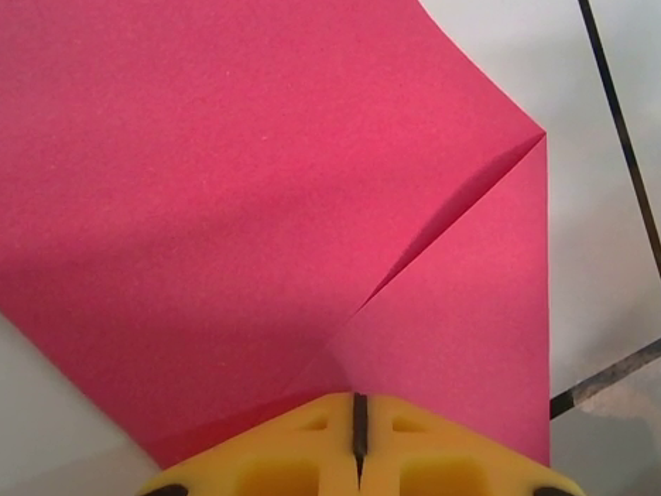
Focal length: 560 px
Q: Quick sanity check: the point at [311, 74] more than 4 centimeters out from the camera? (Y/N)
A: Y
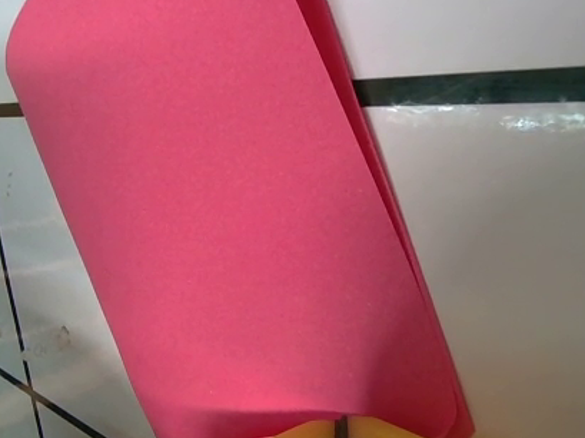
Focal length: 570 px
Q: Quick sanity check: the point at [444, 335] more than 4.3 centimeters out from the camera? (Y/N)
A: Y
